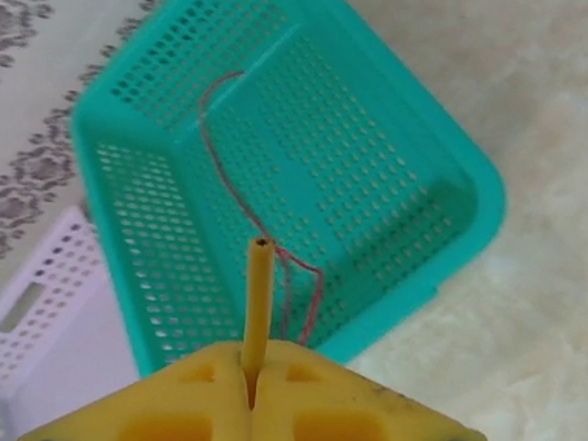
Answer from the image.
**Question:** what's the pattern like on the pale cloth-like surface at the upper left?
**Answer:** it has dark, ornate floral-looking motifs on a light background.

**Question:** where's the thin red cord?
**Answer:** inside the teal basket

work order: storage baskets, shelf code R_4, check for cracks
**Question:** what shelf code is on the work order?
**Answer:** R_4

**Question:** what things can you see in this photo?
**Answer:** a teal plastic basket, a thin red cord, part of a pale lilac basket, some patterned fabric and a yellow gripper.

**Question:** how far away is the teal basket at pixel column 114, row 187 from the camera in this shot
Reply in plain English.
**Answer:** The scene depth at the teal basket at pixel column 114, row 187 is 52.6 cm.

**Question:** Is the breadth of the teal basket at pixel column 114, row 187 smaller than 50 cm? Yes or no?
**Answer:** Yes.

